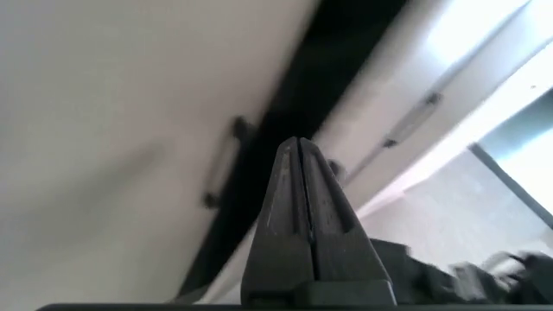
Estimate how far from the lens the spot at pixel (406, 294) is.
35.6 cm.
